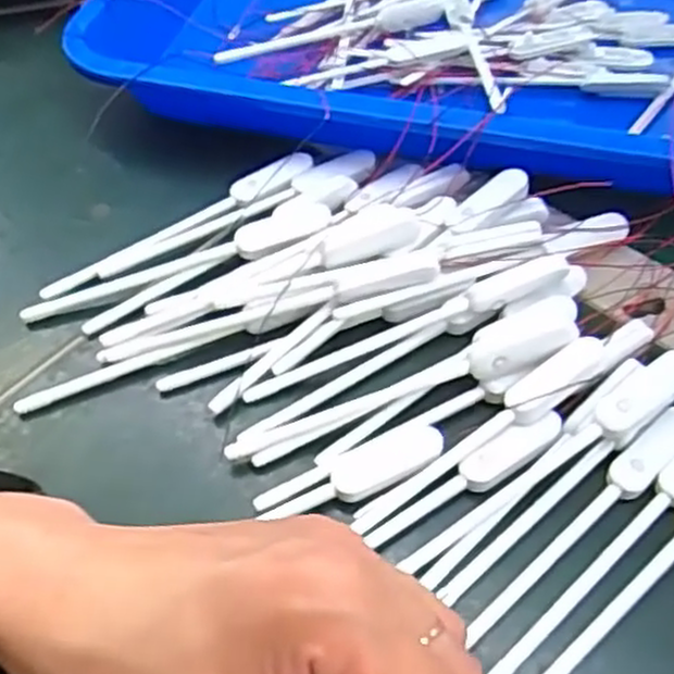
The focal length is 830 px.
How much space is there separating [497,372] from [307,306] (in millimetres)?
85

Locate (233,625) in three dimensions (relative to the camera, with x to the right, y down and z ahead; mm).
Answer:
(-24, 66, 190)

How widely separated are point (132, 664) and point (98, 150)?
32.4cm

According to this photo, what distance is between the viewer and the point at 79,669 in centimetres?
19.2

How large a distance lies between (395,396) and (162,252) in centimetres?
13.5

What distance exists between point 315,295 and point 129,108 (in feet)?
0.60

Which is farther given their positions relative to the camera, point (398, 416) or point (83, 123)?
point (83, 123)

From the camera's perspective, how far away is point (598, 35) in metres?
0.47

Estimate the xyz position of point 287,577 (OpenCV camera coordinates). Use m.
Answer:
(-0.011, 0.056, 0.192)

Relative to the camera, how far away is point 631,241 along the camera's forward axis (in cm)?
38.2

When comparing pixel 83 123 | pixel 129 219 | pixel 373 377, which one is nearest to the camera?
pixel 373 377

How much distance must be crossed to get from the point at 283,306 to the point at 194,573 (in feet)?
0.56

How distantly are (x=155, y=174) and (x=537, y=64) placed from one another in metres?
0.21

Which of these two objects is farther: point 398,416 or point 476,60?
point 476,60

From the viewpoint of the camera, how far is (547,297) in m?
0.35

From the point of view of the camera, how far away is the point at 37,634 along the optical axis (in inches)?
7.79

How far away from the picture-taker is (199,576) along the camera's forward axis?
198 millimetres

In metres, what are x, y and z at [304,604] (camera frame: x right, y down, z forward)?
(-0.007, 0.061, 0.188)

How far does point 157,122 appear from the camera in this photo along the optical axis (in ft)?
1.51

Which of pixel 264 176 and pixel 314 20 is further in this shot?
pixel 314 20

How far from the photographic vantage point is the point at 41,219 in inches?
16.50

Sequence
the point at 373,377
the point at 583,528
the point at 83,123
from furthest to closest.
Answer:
the point at 83,123
the point at 373,377
the point at 583,528

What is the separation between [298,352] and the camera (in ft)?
1.15
